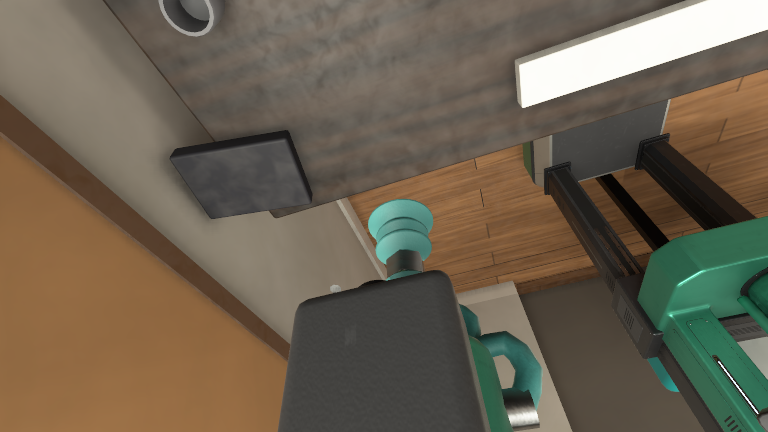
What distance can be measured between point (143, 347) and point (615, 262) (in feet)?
3.81

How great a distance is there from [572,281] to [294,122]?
232.6 centimetres

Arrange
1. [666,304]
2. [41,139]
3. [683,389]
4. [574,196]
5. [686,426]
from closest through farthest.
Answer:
[41,139], [666,304], [683,389], [574,196], [686,426]

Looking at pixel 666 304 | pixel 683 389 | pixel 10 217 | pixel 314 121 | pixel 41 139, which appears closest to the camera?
pixel 10 217

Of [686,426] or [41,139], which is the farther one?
[686,426]

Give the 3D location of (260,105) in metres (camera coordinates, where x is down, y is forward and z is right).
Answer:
(-0.192, 0.613, -0.214)

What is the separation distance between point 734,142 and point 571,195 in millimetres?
1090

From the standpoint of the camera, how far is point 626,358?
6.529 feet

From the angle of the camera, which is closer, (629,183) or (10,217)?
(10,217)

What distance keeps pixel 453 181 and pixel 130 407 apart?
1.48m

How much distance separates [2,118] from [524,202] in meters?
1.86

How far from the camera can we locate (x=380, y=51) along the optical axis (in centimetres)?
56.4

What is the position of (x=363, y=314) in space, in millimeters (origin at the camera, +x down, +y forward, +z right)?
(18, 64, -4)

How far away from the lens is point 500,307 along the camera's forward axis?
7.324 feet

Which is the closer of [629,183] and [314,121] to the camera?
[314,121]

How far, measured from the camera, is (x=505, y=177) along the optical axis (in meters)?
1.72

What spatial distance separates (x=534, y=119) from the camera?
0.67 m

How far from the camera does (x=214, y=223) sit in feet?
2.48

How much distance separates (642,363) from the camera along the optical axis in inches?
76.76

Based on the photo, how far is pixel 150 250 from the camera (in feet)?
1.83

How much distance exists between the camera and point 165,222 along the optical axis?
24.69 inches

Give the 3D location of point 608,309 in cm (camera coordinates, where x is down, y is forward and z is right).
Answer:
(58.1, 219.7, 139.4)

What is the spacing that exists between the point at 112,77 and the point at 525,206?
176.1 cm
